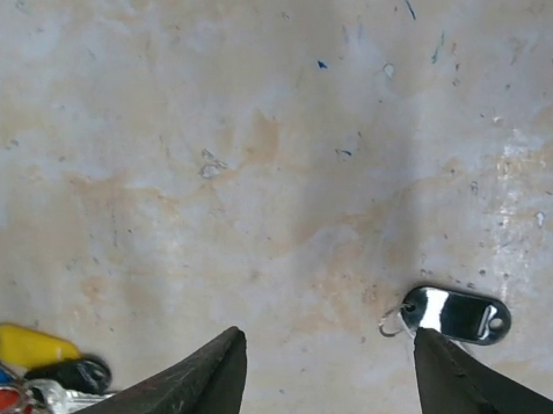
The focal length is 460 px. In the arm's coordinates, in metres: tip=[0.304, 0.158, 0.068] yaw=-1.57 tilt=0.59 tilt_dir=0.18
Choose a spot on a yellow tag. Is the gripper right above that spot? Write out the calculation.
Yellow tag: pixel (23, 347)
Going straight down, the gripper lands at: (349, 282)
Gap right in the picture ≈ -0.167 m
Gap up in the picture ≈ -0.043 m
Picture right, in the arm's axes = (cos(yaw), sin(yaw)) = (cos(-1.57), sin(-1.57)) = (0.001, -1.000)
Picture up, in the arm's axes = (-sin(yaw), cos(yaw)) = (1.000, 0.001)
Move = gap right × picture right + gap up × picture up = -0.167 × (0.001, -1.000) + (-0.043) × (1.000, 0.001) = (-0.043, 0.167) m
Target = tip + move = (0.304, 0.158) + (-0.043, 0.167) = (0.261, 0.325) m
Length of the move = √((-0.043)² + 0.167²) = 0.172 m
Lined up (within 0.02 m)? 0.172 ≥ 0.02, so no
